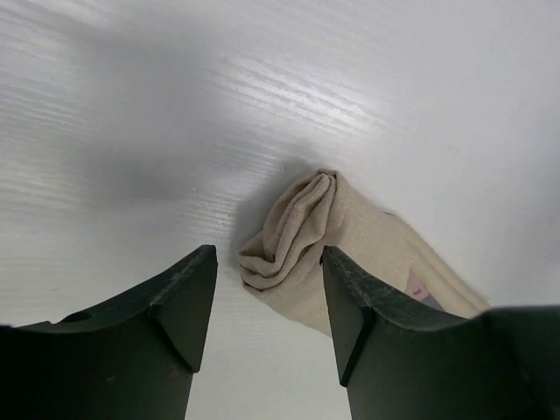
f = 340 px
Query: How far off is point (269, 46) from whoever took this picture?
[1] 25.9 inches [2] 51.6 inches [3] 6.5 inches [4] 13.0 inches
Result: [3]
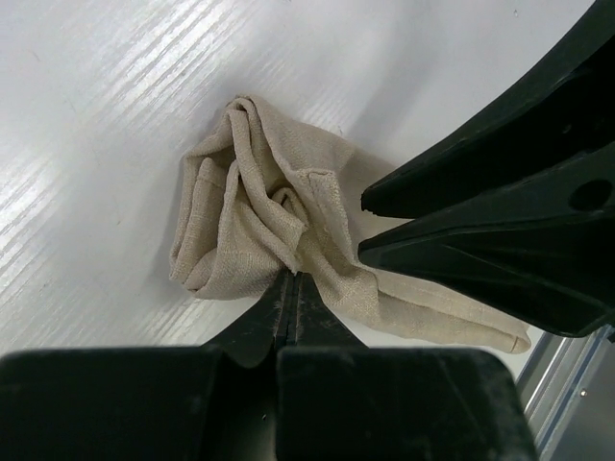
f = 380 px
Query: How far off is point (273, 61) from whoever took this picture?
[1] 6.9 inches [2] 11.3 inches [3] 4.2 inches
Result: [1]
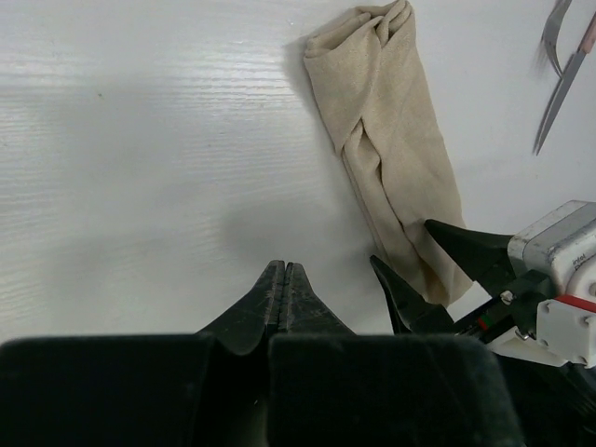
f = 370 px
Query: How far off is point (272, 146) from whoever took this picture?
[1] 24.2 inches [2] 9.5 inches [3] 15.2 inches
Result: [2]
